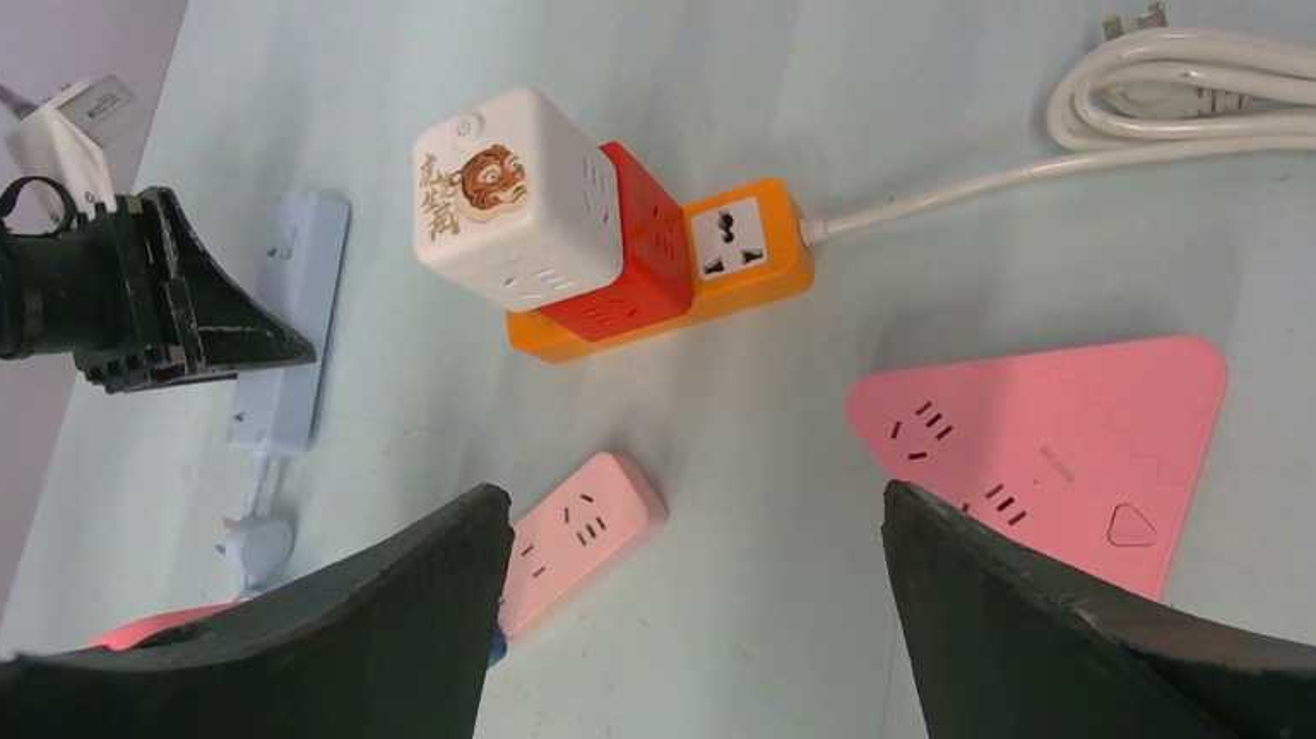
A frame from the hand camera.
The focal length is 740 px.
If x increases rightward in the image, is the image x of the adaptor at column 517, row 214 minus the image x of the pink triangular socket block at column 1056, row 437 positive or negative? negative
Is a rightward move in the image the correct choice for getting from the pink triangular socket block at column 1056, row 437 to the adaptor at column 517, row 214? no
